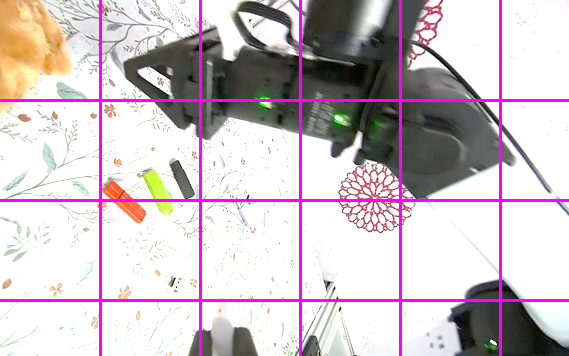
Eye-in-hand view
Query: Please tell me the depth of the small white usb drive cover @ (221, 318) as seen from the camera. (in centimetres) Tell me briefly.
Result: It's 8.4 cm away.
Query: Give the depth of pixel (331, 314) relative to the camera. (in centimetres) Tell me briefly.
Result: About 74.2 cm from the camera.
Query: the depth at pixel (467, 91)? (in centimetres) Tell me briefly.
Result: Roughly 20.8 cm.
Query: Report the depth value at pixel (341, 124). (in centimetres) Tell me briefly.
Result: Somewhere near 20.8 cm.
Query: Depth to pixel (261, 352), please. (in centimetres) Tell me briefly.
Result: Pixel (261, 352) sits about 43.7 cm away.
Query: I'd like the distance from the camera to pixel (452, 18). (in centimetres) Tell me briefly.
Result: 65.6 cm or so.
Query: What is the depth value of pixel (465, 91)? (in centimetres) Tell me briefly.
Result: The depth is 20.2 cm.
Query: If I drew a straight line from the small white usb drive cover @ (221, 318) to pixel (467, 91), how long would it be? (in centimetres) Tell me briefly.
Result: Looks like 20.8 cm.
